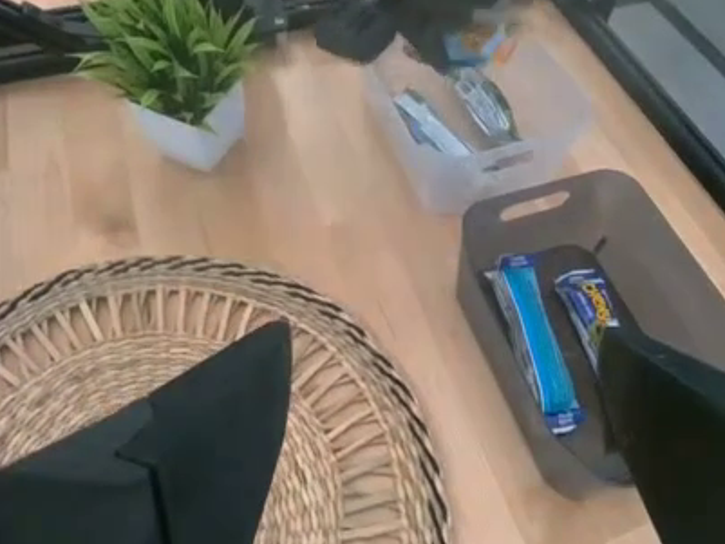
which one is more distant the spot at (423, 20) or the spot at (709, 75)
The spot at (709, 75) is the more distant one.
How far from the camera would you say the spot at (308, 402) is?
Estimated at 15.6 inches.
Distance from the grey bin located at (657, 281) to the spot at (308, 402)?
approx 10.3 inches
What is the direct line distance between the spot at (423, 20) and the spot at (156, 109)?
7.9 inches or so.
